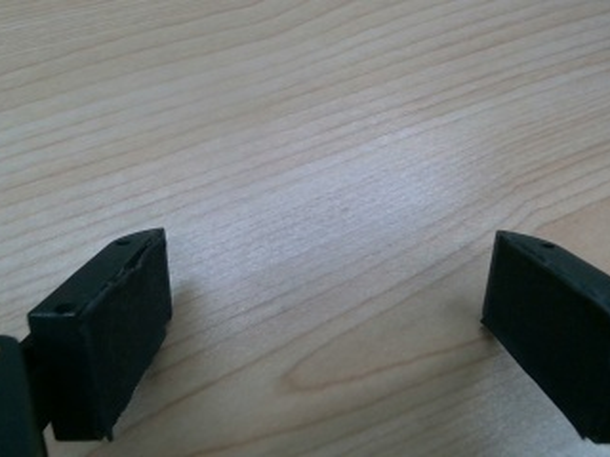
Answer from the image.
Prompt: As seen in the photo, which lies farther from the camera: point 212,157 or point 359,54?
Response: Point 359,54.

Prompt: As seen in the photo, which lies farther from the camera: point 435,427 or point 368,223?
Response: Point 368,223.

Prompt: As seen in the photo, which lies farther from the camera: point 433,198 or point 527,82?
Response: Point 527,82.

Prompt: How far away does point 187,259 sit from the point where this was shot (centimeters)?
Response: About 10.7 cm.

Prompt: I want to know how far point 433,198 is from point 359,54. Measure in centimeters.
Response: About 6.0 cm.

